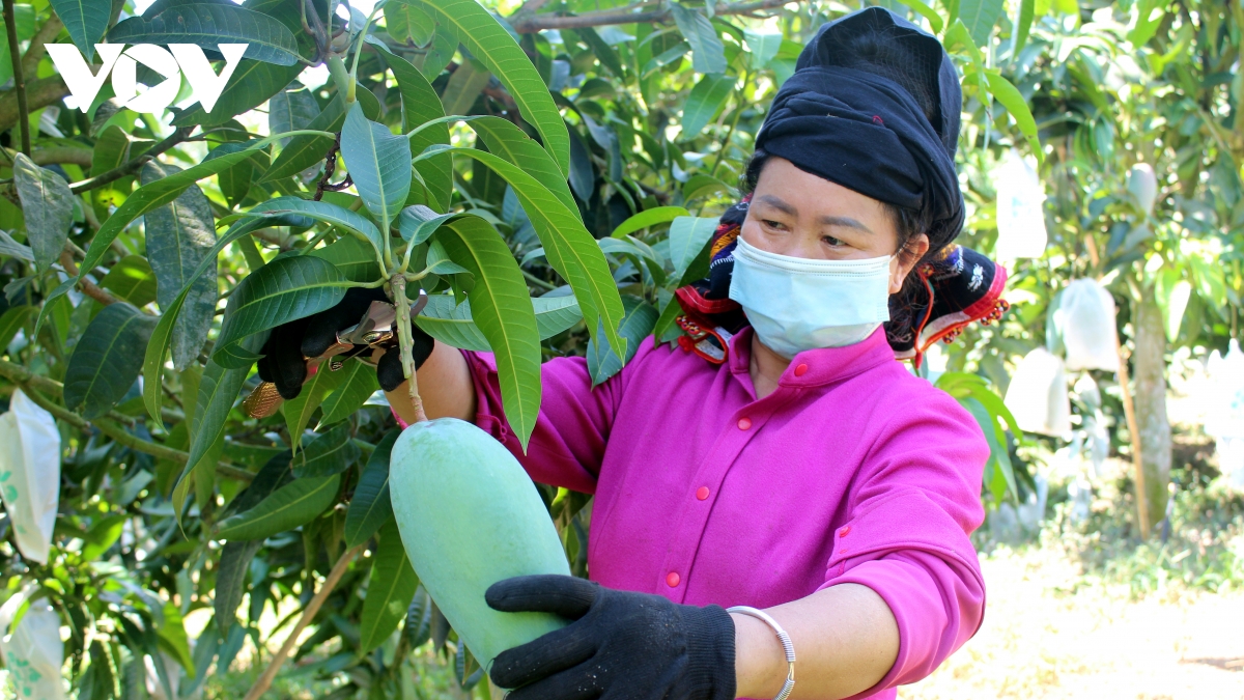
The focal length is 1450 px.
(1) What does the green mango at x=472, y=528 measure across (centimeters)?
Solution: 10.3
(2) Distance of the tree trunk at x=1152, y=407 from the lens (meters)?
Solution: 3.942
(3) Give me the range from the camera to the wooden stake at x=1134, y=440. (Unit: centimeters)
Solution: 392.5
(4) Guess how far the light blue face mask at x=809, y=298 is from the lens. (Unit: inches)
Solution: 55.4
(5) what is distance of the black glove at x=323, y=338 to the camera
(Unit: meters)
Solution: 1.185
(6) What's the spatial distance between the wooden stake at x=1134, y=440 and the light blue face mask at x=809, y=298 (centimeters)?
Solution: 280.8
